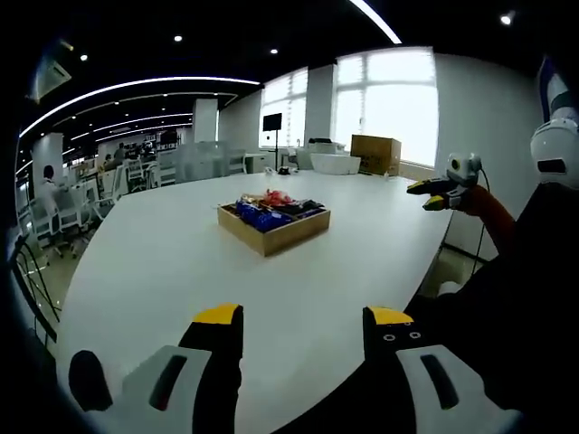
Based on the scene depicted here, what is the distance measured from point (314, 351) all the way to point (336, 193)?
715 millimetres

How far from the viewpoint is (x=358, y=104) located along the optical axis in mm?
2398

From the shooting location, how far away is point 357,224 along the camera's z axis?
504mm

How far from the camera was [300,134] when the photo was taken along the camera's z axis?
11.248 feet

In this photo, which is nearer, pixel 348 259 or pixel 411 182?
pixel 348 259

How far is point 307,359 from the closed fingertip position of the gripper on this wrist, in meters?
0.102

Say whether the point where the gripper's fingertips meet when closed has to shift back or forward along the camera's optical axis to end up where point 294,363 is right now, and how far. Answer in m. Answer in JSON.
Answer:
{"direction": "forward", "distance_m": 0.029}

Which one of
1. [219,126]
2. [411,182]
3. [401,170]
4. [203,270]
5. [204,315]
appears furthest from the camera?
[219,126]

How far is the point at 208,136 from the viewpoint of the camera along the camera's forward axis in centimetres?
474.8

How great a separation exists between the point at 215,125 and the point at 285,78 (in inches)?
103.71

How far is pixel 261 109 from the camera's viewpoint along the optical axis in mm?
4138

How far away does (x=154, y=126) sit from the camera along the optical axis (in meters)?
4.425

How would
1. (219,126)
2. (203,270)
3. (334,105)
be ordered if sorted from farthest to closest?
(219,126), (334,105), (203,270)

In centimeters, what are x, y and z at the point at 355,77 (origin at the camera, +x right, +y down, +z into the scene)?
(87.6, -222.9, 226.4)

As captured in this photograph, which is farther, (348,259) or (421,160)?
(421,160)

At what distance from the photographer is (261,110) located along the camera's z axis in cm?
414.5

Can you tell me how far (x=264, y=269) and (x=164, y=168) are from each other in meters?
2.907

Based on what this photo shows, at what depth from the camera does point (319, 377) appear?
138 mm

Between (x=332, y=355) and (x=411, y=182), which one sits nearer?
(x=332, y=355)

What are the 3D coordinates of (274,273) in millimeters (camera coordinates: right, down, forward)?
(-41, 87, 298)

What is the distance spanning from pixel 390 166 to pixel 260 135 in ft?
11.850

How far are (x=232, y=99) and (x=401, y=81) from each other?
5.154 meters

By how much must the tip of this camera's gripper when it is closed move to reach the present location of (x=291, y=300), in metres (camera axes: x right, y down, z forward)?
(-0.009, 0.060, 0.119)

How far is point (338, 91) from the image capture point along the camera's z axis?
2.577 meters

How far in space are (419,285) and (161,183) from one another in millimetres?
3100

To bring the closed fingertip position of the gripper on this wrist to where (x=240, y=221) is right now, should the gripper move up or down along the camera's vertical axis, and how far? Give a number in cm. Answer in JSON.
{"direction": "up", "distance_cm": 4.7}

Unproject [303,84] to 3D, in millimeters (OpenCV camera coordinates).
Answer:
(68, -2664, 3059)
